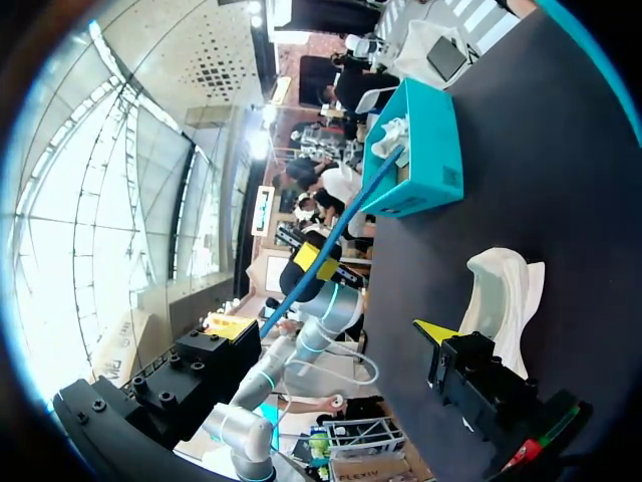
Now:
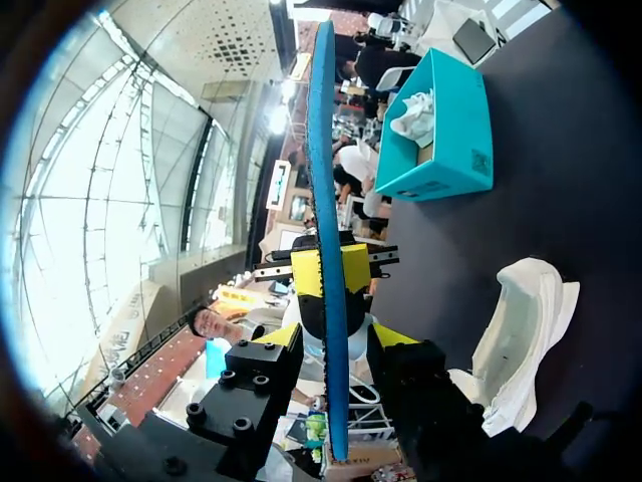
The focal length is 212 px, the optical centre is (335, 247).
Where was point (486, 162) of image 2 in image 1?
[456, 176]
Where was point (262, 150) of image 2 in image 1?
[245, 176]
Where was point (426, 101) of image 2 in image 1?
[402, 126]
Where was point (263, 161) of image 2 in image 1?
[246, 187]
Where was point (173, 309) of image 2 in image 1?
[164, 338]
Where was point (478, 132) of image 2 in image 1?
[449, 150]
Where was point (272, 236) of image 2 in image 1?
[259, 262]
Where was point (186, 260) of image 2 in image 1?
[173, 288]
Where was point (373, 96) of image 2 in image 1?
[352, 118]
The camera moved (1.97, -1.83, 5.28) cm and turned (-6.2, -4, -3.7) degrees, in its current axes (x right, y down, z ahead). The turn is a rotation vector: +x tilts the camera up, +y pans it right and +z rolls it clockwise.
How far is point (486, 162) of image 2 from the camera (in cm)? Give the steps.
Match in image 1: (456, 176)
Lens distortion: too large to triangulate
Depth ~ 28.9 cm
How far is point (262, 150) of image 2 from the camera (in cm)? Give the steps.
Match in image 1: (245, 176)
Lens distortion: too large to triangulate
Depth ~ 630.6 cm
